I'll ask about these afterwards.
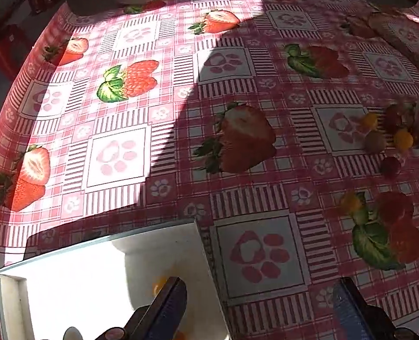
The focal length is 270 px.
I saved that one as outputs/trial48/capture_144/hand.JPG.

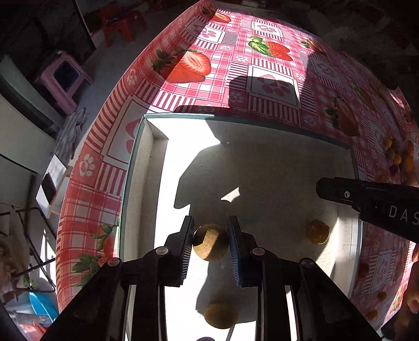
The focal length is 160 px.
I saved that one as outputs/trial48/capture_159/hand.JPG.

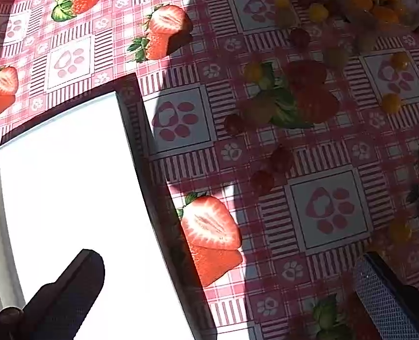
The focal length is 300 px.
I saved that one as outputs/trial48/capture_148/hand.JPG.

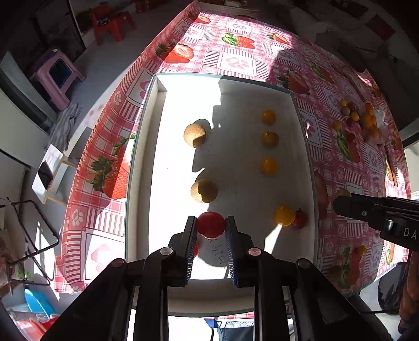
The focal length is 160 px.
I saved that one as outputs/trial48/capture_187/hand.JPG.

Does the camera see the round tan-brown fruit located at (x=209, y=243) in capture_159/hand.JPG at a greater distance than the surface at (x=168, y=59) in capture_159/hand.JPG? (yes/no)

No.

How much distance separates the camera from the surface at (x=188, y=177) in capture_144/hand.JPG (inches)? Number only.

9.9

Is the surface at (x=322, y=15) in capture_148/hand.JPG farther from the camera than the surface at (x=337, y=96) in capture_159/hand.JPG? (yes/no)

Yes.

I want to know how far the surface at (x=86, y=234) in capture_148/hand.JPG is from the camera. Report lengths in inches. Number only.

11.1

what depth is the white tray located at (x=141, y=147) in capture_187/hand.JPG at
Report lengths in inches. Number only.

7.2

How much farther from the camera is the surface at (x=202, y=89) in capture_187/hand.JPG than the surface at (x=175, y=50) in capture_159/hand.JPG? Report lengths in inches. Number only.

1.8

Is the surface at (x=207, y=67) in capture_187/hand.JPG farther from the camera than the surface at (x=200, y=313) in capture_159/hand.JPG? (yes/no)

Yes.

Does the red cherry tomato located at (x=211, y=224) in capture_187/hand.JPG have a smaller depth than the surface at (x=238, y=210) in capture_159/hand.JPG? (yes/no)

Yes.

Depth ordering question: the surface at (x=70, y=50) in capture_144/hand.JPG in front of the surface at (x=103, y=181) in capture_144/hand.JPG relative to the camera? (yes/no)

No.

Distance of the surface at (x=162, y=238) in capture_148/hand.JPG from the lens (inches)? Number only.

10.3

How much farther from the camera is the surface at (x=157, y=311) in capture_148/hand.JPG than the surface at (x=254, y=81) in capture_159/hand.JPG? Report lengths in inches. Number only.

3.1

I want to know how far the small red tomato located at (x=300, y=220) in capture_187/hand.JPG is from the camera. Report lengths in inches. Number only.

6.7

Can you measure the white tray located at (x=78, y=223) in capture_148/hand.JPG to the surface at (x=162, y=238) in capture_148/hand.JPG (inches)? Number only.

3.8

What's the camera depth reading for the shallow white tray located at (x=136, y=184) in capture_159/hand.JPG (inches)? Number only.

4.7

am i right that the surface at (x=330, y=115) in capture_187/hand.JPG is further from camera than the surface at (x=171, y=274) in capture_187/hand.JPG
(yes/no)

Yes.

